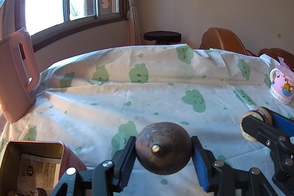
the round brown fruit located at x=164, y=150 est. width: 0.05 meters
measured depth of the dark stool located at x=161, y=36: 1.69 meters
distant one of the round brown fruit located at x=164, y=150, the cloud-print cloth located at x=167, y=93: the cloud-print cloth
